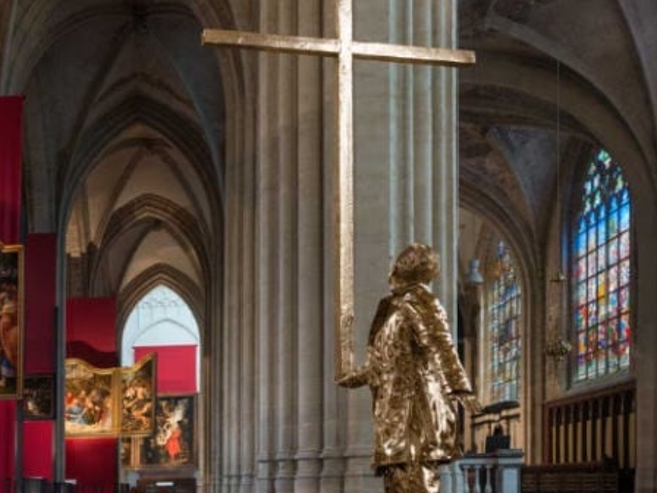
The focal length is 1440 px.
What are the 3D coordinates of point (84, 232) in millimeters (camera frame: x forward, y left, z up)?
(43885, 7437, 424)

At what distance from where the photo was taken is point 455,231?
1229 cm

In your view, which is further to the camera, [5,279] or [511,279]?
[511,279]

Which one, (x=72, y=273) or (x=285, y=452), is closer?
(x=285, y=452)

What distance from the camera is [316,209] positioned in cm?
1276

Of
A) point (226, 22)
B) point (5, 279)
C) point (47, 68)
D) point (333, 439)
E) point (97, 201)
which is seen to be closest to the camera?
point (333, 439)

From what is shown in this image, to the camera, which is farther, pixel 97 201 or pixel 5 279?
pixel 97 201

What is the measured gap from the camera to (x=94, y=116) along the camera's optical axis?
33.9 metres

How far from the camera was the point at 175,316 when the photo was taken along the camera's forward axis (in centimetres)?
5860

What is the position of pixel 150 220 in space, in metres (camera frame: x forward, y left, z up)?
(49.78, 6.15, 0.89)

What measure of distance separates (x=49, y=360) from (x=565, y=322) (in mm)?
16233

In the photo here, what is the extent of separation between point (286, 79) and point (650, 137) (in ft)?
61.8

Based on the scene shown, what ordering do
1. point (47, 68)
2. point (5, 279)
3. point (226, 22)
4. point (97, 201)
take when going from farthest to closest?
point (97, 201), point (47, 68), point (226, 22), point (5, 279)

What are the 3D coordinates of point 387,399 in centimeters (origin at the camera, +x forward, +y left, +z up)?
(787, -32, -84)

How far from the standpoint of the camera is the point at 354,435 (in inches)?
459

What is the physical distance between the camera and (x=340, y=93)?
27.0 feet

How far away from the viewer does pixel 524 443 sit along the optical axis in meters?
41.4

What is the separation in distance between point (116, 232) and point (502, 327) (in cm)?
1284

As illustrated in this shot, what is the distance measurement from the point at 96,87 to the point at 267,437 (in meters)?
20.8

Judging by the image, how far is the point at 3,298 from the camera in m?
18.0

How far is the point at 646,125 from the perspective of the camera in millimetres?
30807

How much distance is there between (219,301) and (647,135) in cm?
1247

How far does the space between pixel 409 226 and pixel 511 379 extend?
115 feet
